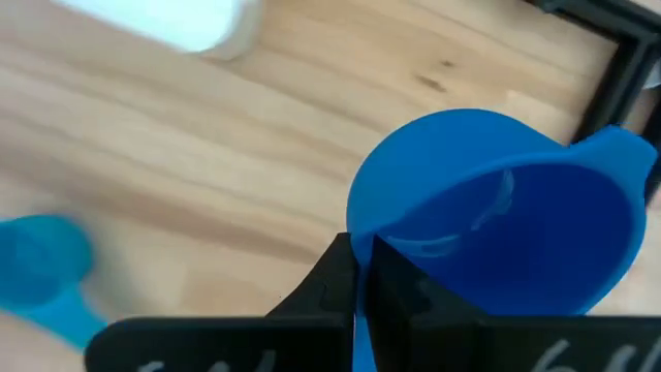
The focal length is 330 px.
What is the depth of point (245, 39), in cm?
25.5
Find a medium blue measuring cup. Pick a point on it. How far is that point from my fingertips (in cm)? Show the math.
Where the fingertips would meet: at (358, 243), depth ≈ 10.9 cm
Medium blue measuring cup: at (44, 243), depth ≈ 25.2 cm
Forward = object depth − fingertip depth = 25.2 − 10.9 = 14.3 cm
Right of the fingertips ≈ -22.5 cm
Down from the fingertips ≈ 2.4 cm
Distance = √(forward² + right² + down²) = √(14.3² + (-22.5)² + 2.4²) = 26.8 cm
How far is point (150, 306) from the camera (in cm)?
30.1
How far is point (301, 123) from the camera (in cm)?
28.2
